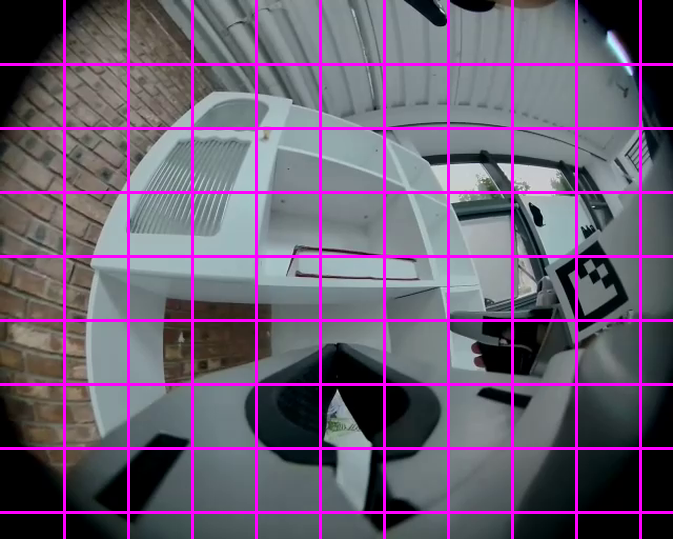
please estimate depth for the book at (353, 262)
About 0.288 metres from the camera.
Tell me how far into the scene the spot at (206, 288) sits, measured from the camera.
Around 0.228 metres.
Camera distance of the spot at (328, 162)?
Its depth is about 0.380 metres.
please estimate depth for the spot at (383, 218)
0.578 metres from the camera.
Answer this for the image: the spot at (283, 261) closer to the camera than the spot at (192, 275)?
No.
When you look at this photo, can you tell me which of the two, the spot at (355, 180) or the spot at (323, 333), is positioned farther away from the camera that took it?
It's the spot at (323, 333).
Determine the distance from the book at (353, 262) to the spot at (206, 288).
roughly 0.266 metres
